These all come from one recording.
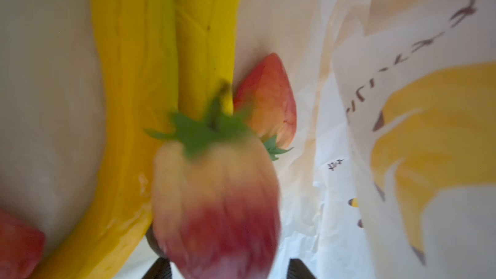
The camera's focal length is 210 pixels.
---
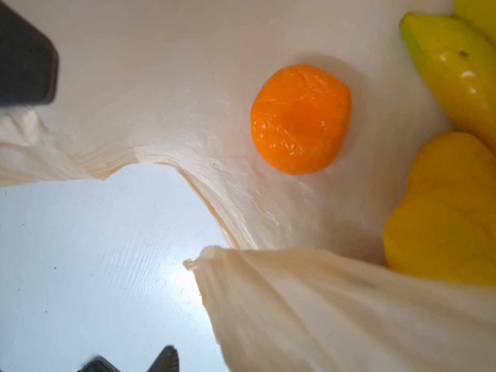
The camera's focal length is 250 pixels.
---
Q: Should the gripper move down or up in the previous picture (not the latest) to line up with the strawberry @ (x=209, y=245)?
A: up
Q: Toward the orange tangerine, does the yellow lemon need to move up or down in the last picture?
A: up
